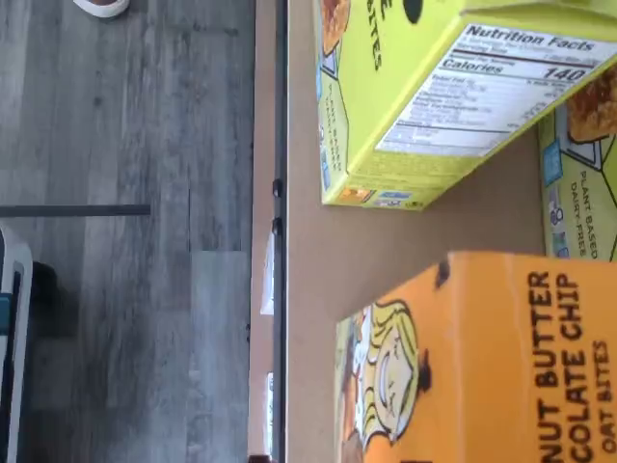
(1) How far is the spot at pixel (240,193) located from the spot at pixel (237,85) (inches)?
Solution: Looks like 8.2 inches.
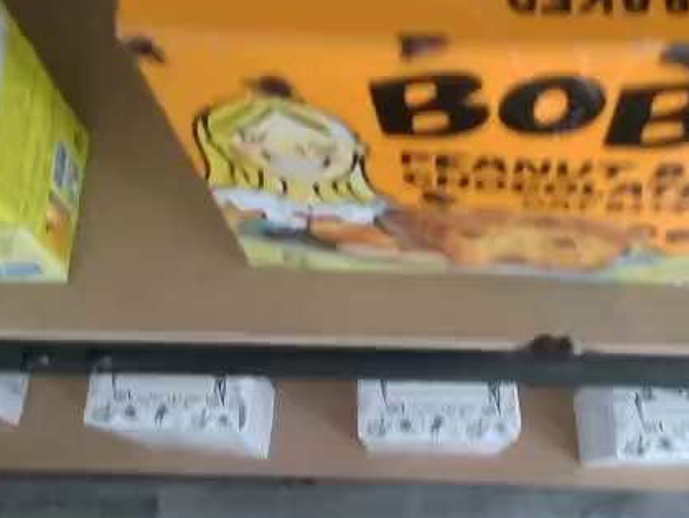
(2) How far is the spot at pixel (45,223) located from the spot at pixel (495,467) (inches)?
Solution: Looks like 27.0 inches.
